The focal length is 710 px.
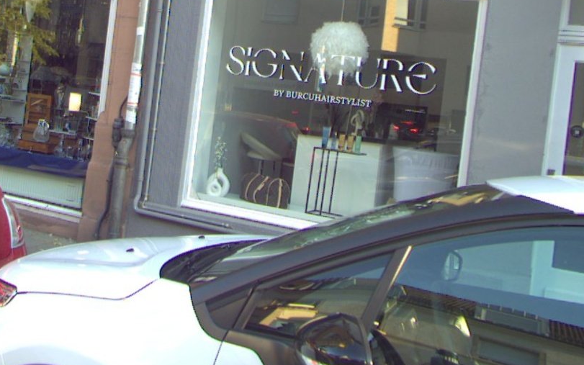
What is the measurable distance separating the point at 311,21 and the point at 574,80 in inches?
191

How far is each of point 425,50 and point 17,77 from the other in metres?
6.17

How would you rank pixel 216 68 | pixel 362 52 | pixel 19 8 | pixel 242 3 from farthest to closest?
pixel 19 8 > pixel 242 3 > pixel 216 68 > pixel 362 52

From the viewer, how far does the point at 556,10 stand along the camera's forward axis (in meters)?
5.73

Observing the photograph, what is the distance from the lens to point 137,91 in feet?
21.4

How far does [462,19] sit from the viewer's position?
31.2 feet

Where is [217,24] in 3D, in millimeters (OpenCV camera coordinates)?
(-722, -1473, 6832)

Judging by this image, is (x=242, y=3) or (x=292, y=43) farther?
(x=292, y=43)

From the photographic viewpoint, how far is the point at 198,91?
21.4ft

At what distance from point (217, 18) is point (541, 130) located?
296cm

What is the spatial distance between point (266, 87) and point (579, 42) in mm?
3783

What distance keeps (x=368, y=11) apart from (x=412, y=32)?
1.70m

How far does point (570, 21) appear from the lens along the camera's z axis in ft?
20.1

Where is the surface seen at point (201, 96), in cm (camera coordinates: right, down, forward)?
(-84, -76, 654)

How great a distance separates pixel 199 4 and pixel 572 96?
315 cm

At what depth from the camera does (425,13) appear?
9352 millimetres

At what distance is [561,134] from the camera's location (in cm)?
616

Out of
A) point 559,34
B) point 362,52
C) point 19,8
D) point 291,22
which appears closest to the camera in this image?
point 559,34

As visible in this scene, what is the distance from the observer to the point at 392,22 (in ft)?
34.2

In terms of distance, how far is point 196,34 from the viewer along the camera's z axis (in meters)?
6.40

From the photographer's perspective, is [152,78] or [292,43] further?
[292,43]

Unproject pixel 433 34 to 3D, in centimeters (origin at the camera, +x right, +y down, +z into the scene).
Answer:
(204, -215, 1107)

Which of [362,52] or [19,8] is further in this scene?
[19,8]
